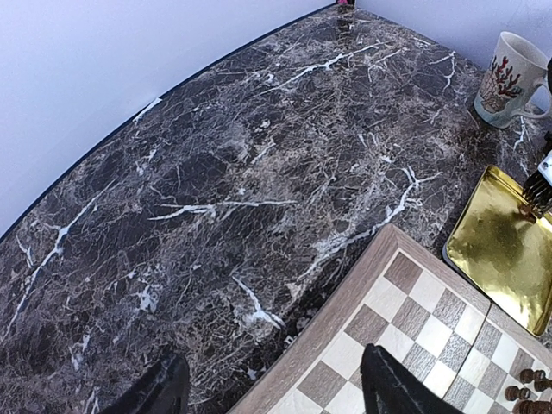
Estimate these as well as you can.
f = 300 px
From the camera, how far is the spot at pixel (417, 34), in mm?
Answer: 511 mm.
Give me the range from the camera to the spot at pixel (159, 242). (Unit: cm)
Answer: 31.2 cm.
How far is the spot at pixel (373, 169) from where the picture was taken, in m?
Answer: 0.343 m.
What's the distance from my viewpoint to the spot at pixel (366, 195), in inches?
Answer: 12.8 in.
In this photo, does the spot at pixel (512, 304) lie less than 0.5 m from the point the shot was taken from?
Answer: Yes.
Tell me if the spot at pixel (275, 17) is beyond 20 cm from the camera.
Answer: Yes.
